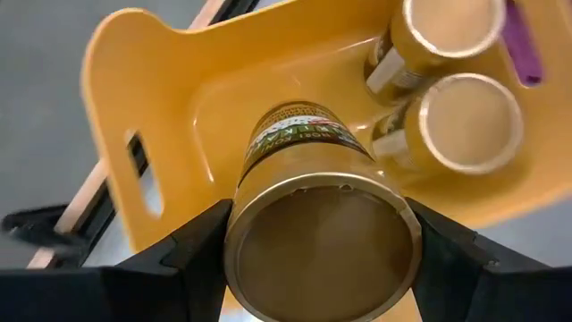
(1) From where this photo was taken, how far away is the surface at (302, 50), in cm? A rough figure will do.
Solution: around 27 centimeters
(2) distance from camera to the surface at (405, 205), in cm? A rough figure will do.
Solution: around 8 centimeters
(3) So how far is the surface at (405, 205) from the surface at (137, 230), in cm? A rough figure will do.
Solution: around 15 centimeters
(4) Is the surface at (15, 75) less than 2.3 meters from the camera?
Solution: yes
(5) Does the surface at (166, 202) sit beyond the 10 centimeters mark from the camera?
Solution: yes
